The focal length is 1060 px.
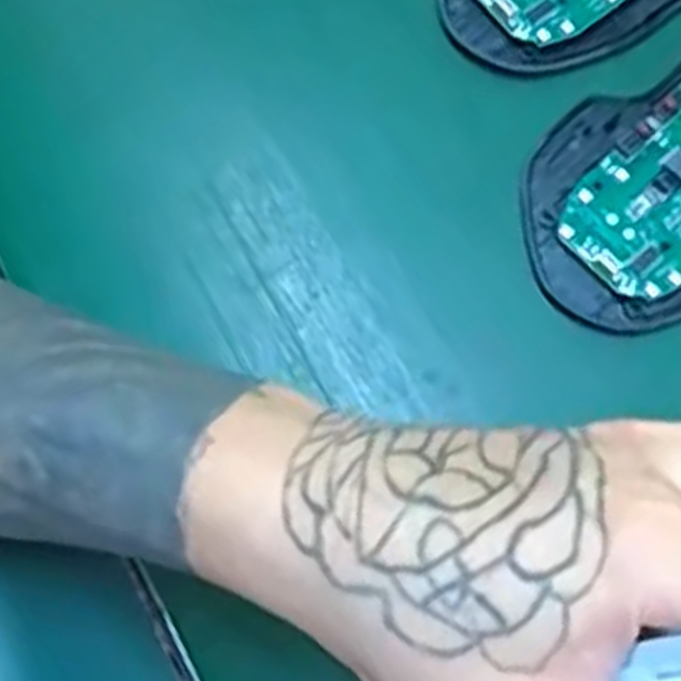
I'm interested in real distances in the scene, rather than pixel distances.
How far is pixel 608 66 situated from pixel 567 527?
0.193m

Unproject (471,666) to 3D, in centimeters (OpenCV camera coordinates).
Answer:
(2.6, 6.4, 21.0)

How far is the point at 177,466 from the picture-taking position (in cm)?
23.2

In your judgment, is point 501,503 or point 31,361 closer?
point 501,503

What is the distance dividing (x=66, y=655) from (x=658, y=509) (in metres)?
0.181

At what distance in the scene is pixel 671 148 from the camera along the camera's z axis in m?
0.330

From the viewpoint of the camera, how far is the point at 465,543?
0.697 ft

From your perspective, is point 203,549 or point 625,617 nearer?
point 625,617

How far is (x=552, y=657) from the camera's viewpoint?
0.208 meters

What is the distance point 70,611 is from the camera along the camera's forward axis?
1.017 ft

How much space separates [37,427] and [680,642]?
0.147 m

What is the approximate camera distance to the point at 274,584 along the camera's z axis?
8.90 inches

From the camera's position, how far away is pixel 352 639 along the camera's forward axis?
221mm

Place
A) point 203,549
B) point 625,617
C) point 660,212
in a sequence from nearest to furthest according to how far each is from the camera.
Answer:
point 625,617
point 203,549
point 660,212

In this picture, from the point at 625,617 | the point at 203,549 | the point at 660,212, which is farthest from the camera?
the point at 660,212

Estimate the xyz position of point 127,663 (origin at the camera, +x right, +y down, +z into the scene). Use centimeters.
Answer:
(-6.0, 9.2, 30.7)

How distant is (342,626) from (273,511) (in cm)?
2.8

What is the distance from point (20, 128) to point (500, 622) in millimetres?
474

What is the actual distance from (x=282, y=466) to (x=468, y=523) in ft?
0.141

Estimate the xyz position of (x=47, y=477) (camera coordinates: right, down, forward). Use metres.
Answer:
(-0.065, 0.031, 0.241)

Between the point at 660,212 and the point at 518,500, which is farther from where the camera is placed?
the point at 660,212

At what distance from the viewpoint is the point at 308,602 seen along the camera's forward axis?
0.223 meters

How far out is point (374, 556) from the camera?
21.7 centimetres
